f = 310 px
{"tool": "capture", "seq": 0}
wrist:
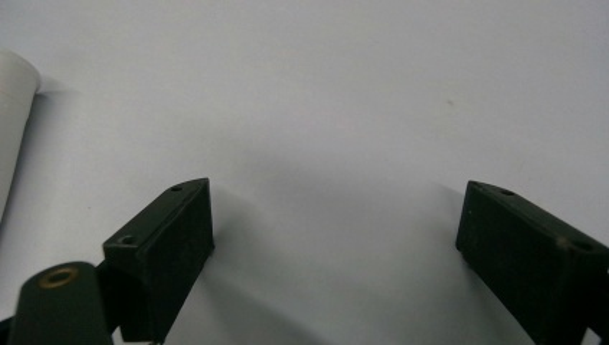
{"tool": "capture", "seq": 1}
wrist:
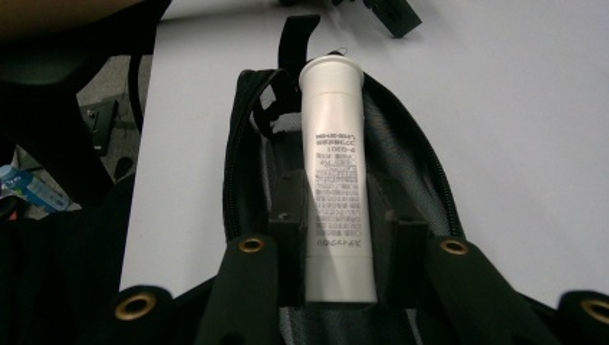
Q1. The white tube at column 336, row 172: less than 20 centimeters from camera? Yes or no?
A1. Yes

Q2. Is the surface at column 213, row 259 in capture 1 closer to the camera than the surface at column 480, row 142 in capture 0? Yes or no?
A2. No

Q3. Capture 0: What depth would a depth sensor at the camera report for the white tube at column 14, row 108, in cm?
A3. 11.3 centimeters

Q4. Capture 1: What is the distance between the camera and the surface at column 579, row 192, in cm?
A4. 18.3 centimeters

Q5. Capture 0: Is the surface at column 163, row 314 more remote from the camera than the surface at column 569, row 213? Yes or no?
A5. No

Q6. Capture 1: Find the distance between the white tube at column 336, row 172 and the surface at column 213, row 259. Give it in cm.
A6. 10.8 centimeters

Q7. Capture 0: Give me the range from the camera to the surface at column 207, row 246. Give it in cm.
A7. 9.3 centimeters

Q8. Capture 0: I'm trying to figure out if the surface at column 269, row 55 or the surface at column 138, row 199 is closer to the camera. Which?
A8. The surface at column 138, row 199

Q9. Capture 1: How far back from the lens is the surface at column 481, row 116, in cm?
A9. 22.4 centimeters

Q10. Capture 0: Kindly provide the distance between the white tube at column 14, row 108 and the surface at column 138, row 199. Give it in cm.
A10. 5.7 centimeters

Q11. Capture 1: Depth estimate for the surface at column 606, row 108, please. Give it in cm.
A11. 21.9 centimeters

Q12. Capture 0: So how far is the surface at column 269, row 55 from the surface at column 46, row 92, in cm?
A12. 9.7 centimeters

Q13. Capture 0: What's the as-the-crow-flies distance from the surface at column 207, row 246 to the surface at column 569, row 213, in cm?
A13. 12.0 centimeters

